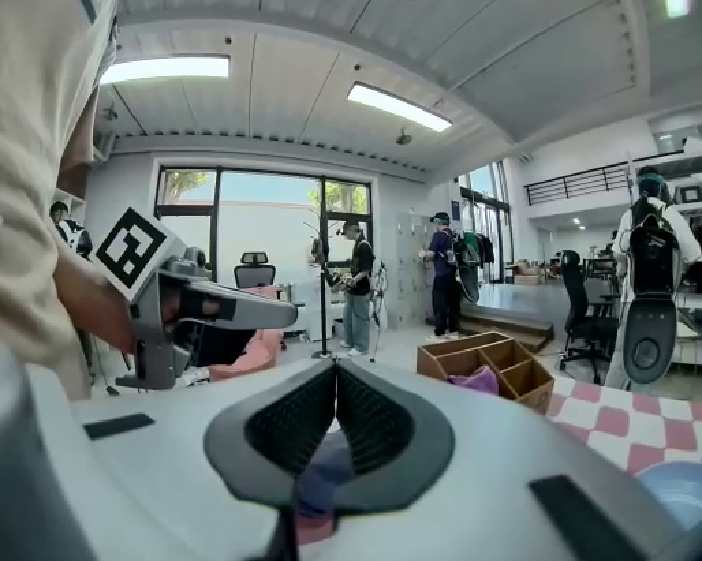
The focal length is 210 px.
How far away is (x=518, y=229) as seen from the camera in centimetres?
498.9

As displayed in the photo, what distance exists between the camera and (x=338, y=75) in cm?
143.6

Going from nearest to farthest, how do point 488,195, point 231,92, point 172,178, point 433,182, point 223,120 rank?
1. point 231,92
2. point 223,120
3. point 172,178
4. point 433,182
5. point 488,195

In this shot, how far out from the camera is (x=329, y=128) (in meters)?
2.35

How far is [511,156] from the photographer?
238.9 cm

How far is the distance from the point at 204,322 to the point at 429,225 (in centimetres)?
363.0

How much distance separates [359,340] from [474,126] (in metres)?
3.20

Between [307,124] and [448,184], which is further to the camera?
[448,184]

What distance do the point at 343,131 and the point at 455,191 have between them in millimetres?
3097

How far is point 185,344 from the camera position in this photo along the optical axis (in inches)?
6.14

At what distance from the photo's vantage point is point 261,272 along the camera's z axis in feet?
8.18

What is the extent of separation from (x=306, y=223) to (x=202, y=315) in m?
3.20

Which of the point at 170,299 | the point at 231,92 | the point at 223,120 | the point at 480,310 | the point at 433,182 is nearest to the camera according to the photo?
the point at 170,299

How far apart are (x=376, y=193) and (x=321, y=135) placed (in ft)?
4.46

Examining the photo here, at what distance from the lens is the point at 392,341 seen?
8.982ft

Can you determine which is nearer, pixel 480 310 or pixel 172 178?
pixel 172 178

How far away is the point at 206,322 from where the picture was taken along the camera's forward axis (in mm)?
149

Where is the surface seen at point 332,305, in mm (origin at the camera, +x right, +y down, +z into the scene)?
(-300, 405, 3368)

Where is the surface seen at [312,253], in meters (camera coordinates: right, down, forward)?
(-0.414, -0.289, 2.148)

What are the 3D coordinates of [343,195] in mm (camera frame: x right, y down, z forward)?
(-125, -1485, 3421)

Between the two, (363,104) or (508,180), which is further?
(508,180)

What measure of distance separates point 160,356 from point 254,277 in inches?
100.81

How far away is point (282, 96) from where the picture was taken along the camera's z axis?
1.65 m
